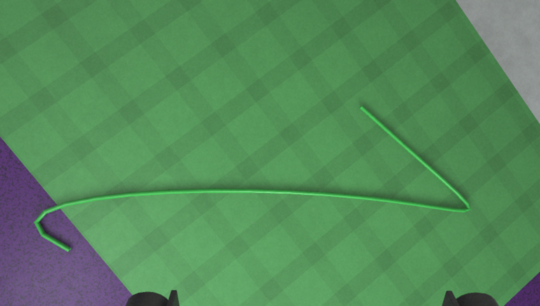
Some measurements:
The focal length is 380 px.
Distance, the point at 413,167 to the point at 460,254?
[A] 9.0 in [B] 4.2 in
[B]

How far back from the lens is the point at 413,167?
[A] 3.4 in [B] 32.7 in [C] 7.2 in [D] 15.3 in
[D]

Tell me the distance between the camera and the point at 216,284.
[A] 14.1 in [B] 6.7 in
[A]

